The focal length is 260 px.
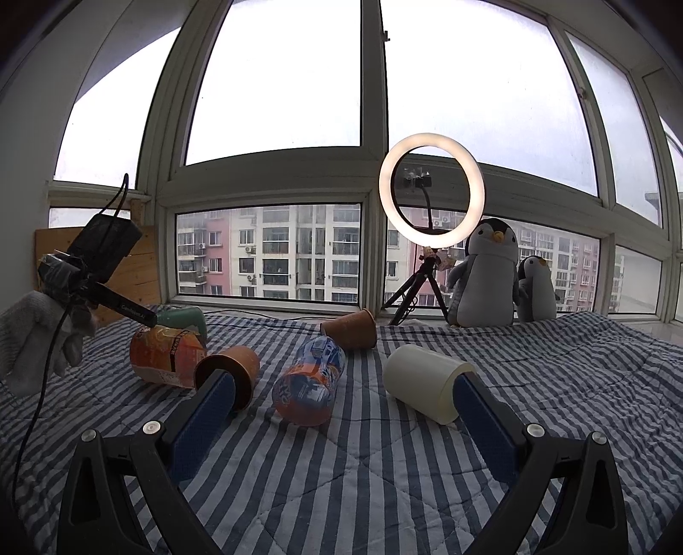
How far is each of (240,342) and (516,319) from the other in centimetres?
69.9

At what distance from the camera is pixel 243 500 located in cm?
14.8

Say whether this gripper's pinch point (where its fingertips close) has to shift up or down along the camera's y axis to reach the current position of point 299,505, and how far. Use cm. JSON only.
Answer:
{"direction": "down", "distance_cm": 12.4}

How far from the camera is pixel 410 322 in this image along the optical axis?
659 mm

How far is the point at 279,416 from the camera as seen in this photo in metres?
0.27

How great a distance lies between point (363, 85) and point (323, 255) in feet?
1.77

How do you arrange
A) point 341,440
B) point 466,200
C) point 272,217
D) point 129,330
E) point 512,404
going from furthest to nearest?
point 272,217 → point 466,200 → point 129,330 → point 512,404 → point 341,440

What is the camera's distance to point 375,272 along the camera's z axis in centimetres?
70.1

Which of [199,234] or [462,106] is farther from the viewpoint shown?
[199,234]

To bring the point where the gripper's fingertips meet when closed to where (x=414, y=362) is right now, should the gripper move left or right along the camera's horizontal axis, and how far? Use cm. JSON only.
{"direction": "right", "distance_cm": 8.1}

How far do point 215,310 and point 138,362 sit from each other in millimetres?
506

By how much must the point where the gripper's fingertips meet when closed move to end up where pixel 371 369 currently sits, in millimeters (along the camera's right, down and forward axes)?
(43, 78, 267)

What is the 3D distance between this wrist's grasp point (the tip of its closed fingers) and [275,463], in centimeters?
14.8

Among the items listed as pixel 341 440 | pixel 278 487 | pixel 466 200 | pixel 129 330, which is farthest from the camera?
pixel 466 200

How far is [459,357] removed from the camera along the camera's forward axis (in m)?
0.43

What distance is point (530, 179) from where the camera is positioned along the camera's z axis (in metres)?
0.60

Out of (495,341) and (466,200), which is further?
(466,200)

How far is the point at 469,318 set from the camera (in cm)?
60.0

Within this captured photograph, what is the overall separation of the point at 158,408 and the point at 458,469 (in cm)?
33.8

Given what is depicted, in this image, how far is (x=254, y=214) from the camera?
754mm

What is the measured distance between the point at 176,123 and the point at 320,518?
3.515ft

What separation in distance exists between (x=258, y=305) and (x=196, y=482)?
62.7cm

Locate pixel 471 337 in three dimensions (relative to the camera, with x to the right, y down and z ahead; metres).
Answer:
(0.279, 0.091, 0.518)

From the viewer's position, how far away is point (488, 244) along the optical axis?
0.58 meters

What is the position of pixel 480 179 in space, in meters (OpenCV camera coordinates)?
(0.264, -0.223, 0.423)

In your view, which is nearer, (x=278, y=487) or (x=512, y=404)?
(x=278, y=487)

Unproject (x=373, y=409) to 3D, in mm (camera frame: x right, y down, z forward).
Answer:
(37, 137, 296)
